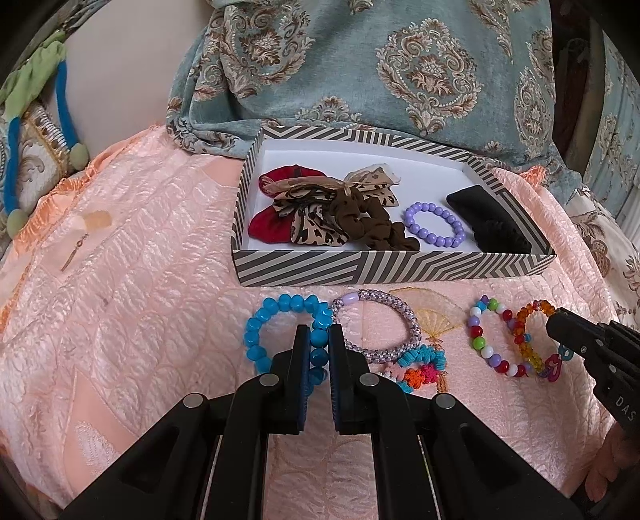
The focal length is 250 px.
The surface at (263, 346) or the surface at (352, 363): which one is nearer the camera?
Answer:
The surface at (352, 363).
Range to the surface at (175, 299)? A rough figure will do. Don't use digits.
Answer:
One hundred forty-six millimetres.
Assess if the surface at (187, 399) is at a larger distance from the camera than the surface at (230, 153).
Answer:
No.
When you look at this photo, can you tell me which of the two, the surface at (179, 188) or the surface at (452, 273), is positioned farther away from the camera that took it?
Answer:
The surface at (179, 188).
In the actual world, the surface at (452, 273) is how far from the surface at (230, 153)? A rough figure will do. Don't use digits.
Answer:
Three hundred five millimetres.
